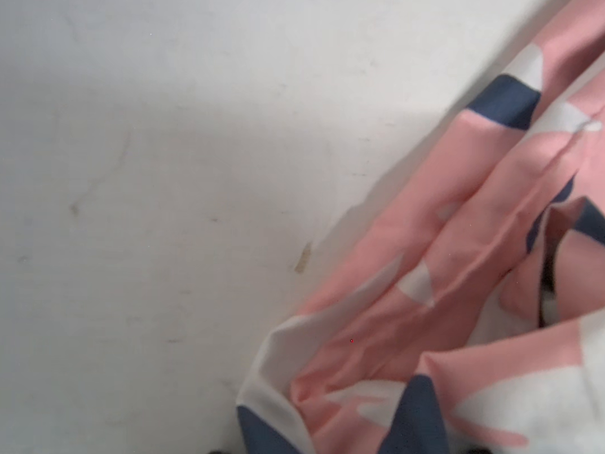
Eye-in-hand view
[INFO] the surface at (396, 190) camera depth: 0.10 m
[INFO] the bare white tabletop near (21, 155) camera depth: 0.09 m
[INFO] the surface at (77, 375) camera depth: 0.09 m
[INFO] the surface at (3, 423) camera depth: 0.09 m
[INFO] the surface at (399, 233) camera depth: 0.10 m
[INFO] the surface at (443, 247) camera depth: 0.10 m
